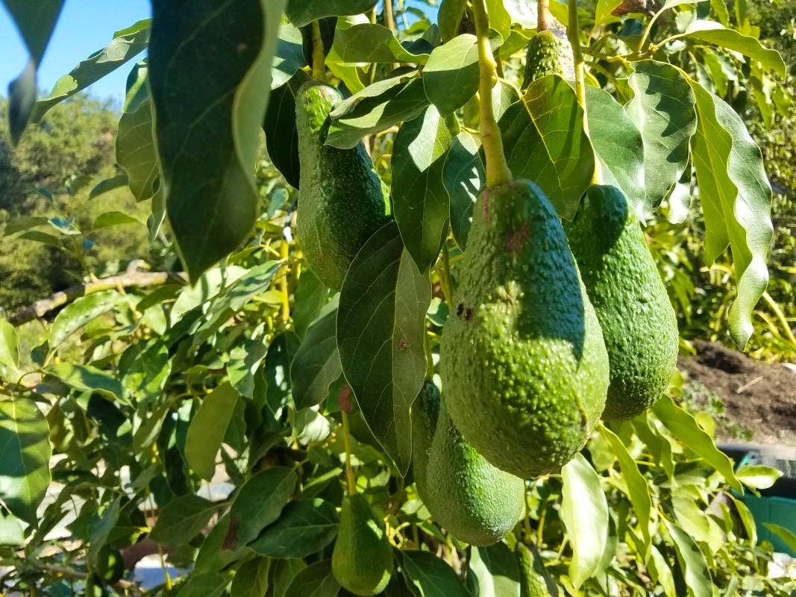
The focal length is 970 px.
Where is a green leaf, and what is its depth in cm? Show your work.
Pixel: (734, 203)
Endpoints: (715, 95), (744, 346)
Apparent span = √((744 - 715)² + (346 - 95)²) = 253 px
True span ≈ 11.8 cm
Depth = focal length · true span / apparent span = 970 · 11.8 / 253 = 45.2 cm
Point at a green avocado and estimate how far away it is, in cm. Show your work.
Pixel: (522, 337)
Endpoints: (510, 182), (532, 476)
Apparent span = √((532 - 510)² + (476 - 182)²) = 295 px
True span ≈ 10.7 cm
Depth = focal length · true span / apparent span = 970 · 10.7 / 295 = 35.2 cm
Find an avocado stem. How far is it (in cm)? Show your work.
Pixel: (348, 456)
Endpoints: (344, 410), (352, 494)
Apparent span = √((352 - 344)² + (494 - 410)²) = 84 px
True span ≈ 5.0 cm
Depth = focal length · true span / apparent span = 970 · 5.0 / 84 = 57.7 cm
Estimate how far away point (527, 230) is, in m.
0.357
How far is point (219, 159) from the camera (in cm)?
25.2
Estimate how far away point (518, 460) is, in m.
0.354
